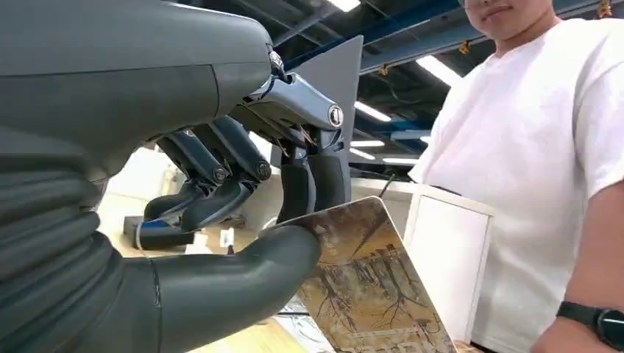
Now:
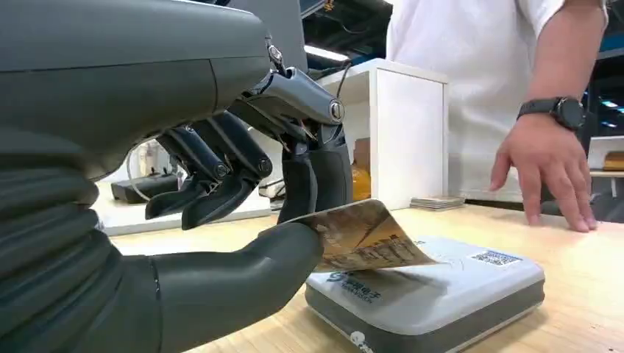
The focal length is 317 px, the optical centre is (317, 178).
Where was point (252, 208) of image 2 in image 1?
hidden
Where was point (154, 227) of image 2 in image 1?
hidden
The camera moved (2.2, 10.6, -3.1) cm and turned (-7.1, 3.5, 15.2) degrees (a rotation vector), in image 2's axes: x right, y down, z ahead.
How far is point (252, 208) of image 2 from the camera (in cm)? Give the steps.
In image 1: hidden, so can't triangulate
Depth ≈ 48.4 cm
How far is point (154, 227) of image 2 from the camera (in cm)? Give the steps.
In image 1: hidden, so can't triangulate
Depth ≈ 40.1 cm
